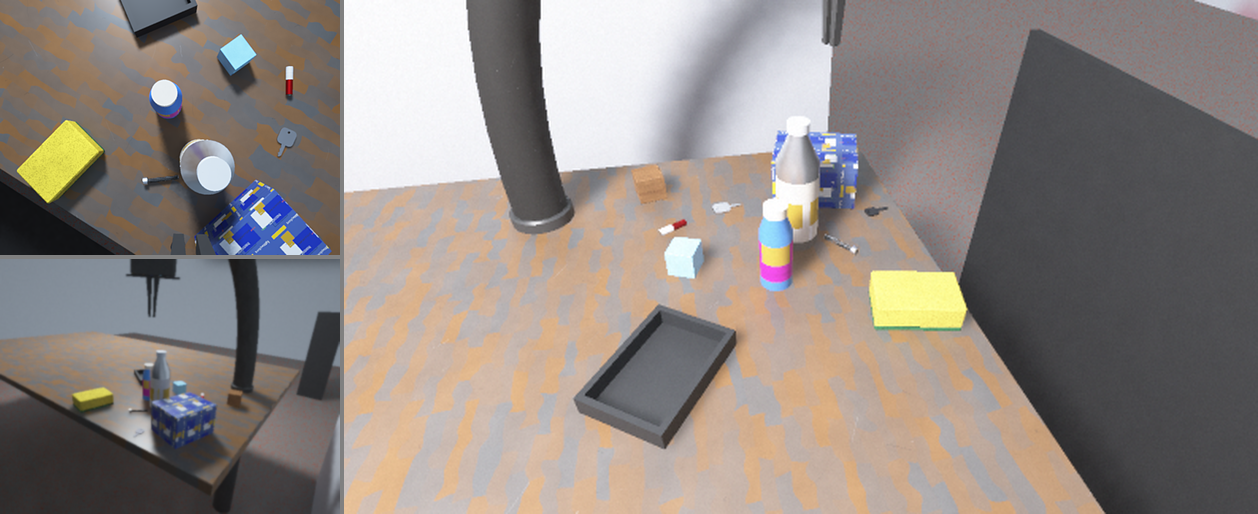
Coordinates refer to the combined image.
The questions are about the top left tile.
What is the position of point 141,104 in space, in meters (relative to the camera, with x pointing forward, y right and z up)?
(0.433, -0.046, 0.037)

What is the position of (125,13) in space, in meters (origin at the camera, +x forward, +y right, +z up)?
(0.440, -0.074, 0.187)

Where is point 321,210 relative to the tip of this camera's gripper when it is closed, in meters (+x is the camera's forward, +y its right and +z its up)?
(0.273, 0.225, -0.067)

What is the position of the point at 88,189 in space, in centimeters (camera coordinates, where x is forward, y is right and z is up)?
(43.1, -13.1, -9.9)

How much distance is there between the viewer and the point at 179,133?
0.43 meters

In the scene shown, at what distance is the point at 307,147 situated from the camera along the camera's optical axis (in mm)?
423

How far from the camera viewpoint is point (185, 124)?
43.0 centimetres

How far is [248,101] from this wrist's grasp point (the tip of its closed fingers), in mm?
323

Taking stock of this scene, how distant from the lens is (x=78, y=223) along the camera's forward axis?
3.494 feet

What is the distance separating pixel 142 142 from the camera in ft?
1.41

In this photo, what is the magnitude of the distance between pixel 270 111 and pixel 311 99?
0.07 m

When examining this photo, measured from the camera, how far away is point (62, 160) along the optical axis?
15.59 inches

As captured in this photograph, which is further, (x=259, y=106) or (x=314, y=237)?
(x=259, y=106)

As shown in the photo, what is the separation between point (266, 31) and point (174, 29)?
0.486 feet

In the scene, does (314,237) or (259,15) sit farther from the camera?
(259,15)

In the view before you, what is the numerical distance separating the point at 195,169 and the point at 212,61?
22.7cm

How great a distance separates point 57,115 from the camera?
1.434 ft

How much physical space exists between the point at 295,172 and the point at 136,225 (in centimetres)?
26.6

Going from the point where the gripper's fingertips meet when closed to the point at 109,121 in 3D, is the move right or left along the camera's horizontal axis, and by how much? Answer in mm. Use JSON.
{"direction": "left", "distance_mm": 108}

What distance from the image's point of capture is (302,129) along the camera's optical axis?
1.391 ft

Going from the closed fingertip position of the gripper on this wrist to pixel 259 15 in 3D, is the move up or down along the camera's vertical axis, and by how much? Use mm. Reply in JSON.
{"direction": "up", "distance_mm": 245}

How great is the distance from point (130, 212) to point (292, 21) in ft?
1.31

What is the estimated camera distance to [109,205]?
16.88 inches

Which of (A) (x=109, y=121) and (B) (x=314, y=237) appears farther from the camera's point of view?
(A) (x=109, y=121)

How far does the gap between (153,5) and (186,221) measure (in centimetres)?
35.1
